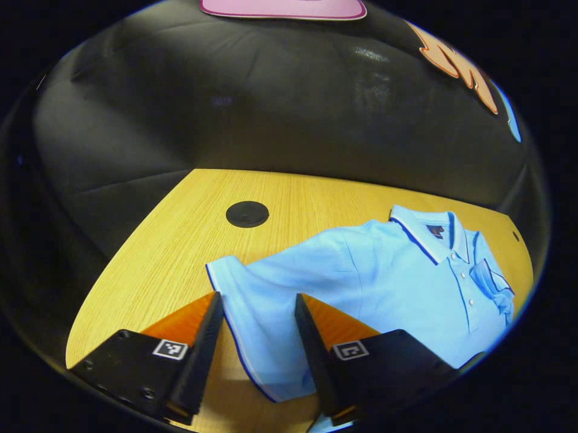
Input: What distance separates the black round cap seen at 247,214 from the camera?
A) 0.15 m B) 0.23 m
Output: B)
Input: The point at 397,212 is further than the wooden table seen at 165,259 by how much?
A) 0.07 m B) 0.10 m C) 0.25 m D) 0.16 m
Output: B)
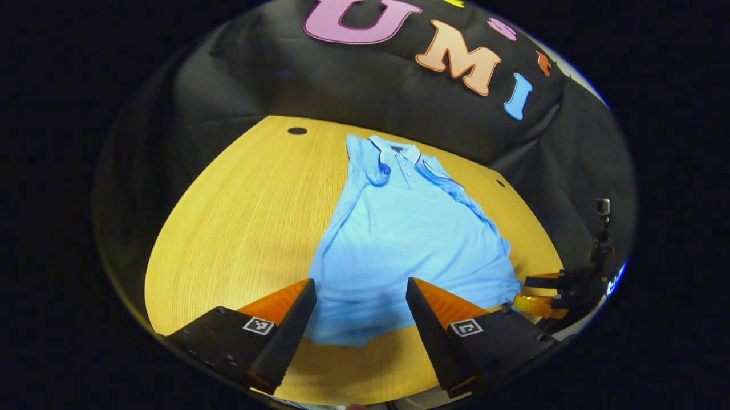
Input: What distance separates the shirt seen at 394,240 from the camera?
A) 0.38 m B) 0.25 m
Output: B)
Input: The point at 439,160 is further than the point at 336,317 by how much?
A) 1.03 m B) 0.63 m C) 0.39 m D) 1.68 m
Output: C)
